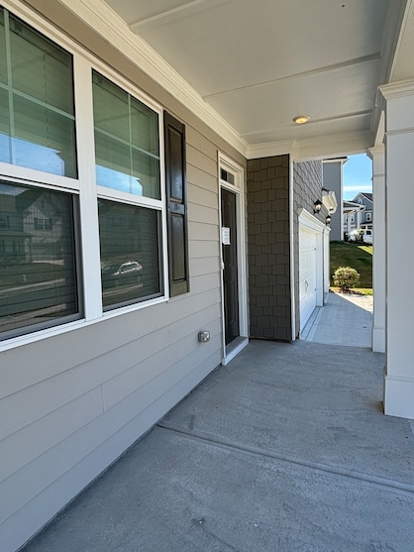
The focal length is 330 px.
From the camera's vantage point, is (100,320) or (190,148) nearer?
(100,320)

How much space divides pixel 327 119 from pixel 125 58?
2.71 metres

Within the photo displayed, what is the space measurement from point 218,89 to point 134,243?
1.83 meters

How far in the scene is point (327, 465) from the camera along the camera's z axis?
2.27m

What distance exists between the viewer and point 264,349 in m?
4.80

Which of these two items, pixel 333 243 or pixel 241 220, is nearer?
pixel 241 220

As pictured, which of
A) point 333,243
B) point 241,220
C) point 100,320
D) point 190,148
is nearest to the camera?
point 100,320

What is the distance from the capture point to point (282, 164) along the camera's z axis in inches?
194

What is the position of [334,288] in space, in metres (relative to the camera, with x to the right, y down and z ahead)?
(4.17, 0.40, 11.35)

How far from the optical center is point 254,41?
2.44 meters

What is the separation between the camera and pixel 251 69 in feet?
9.37

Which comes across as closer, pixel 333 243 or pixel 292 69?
pixel 292 69

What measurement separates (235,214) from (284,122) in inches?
54.7

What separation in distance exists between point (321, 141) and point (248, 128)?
1185 millimetres

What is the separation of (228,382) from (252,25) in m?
3.19

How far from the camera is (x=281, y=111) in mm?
3770

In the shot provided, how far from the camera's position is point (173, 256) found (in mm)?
2978

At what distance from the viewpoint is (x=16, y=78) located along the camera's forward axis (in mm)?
1574

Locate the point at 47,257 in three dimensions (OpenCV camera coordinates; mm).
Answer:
(-893, -108, 1773)

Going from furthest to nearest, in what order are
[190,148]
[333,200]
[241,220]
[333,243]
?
[333,243] > [333,200] > [241,220] > [190,148]

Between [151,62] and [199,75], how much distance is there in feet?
1.74

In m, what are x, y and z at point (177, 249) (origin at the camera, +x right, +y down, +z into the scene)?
(-0.28, -0.26, 3.05)

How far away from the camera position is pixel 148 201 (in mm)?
2632
